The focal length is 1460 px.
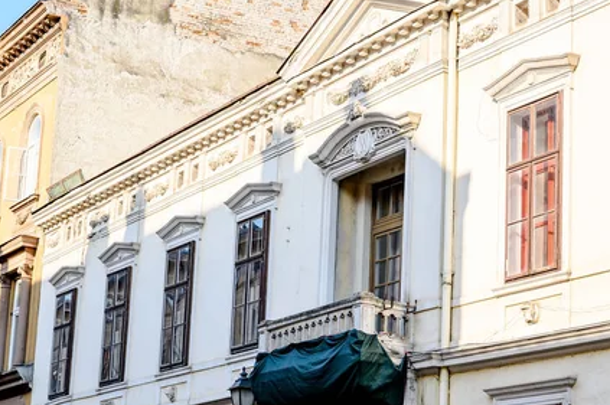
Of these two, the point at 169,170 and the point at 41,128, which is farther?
the point at 41,128

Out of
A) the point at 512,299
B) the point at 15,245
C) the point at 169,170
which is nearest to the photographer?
the point at 512,299

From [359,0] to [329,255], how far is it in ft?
11.0

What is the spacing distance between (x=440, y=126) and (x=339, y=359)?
3013 millimetres

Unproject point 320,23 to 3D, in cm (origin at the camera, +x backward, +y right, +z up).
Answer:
(-1967, 21, 241)

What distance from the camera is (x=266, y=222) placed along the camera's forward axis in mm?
20857

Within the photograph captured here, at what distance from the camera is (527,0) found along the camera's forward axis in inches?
639

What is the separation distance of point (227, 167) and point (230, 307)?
2.30 meters

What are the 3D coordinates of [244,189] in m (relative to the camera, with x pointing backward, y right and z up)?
(-21.39, -0.89, 0.19)

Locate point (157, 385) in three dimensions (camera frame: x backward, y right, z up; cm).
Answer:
(-2287, -229, -286)

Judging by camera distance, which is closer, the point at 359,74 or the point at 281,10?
the point at 359,74

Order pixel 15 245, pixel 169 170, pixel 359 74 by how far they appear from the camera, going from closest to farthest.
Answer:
pixel 359 74
pixel 169 170
pixel 15 245

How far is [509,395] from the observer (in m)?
15.4

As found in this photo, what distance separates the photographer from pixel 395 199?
1875 centimetres

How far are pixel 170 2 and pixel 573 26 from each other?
619 inches

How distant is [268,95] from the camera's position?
21.1 meters

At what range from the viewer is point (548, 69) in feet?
51.3

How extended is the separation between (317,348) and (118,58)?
13.5 m

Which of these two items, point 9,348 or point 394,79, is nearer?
point 394,79

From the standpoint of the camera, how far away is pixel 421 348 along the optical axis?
16.9 meters

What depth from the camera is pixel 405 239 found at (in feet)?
57.6

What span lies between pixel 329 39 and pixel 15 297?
1232cm

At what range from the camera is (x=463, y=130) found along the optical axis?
16968 millimetres
